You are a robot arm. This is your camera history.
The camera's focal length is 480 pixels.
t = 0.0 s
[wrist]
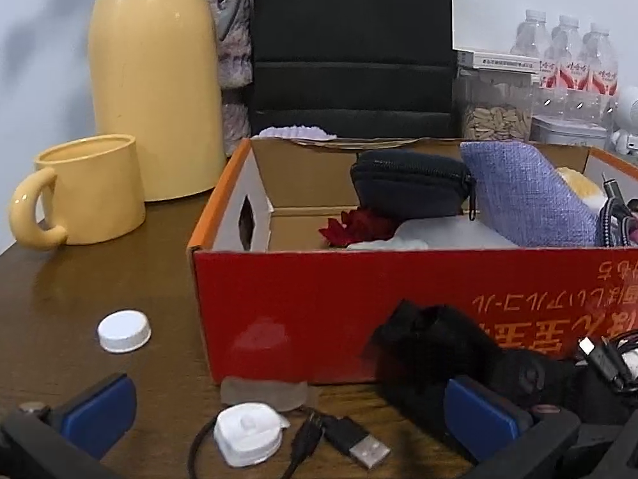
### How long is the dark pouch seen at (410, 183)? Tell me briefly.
Best guess, 7.0 cm.

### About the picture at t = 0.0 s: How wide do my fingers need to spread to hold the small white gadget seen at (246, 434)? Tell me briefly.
Around 3.1 cm across.

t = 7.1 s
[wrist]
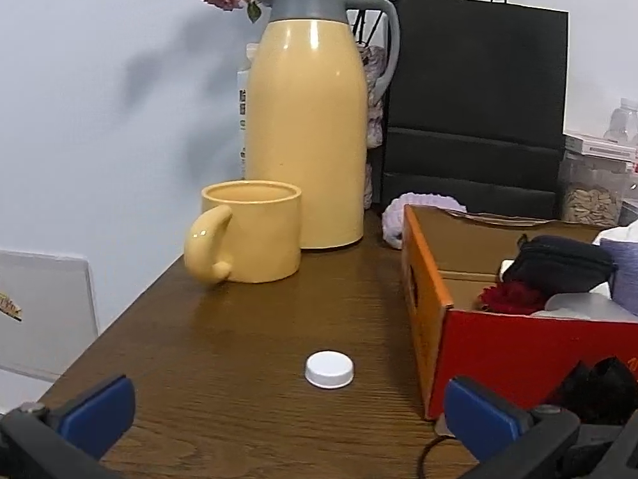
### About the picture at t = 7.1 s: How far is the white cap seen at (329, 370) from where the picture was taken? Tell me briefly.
29.0 cm, roughly.

